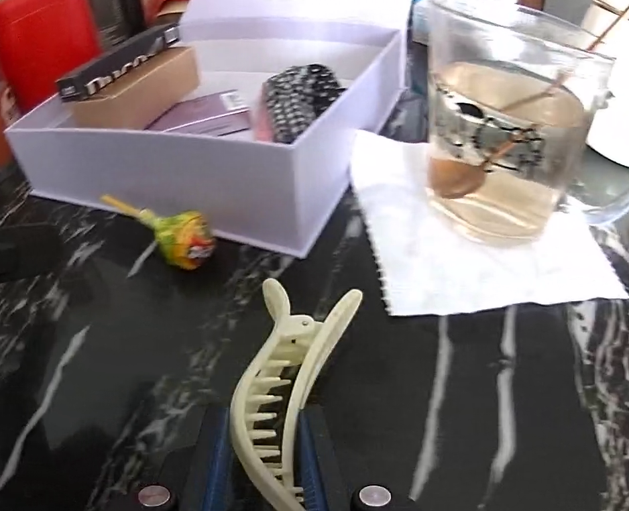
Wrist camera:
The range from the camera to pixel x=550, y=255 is 19 cm.
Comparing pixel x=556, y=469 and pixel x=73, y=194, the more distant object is pixel x=73, y=194.
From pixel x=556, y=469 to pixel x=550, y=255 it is 11 cm.
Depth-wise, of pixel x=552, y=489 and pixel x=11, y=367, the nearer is pixel x=552, y=489.
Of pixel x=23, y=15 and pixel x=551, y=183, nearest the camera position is pixel x=551, y=183.
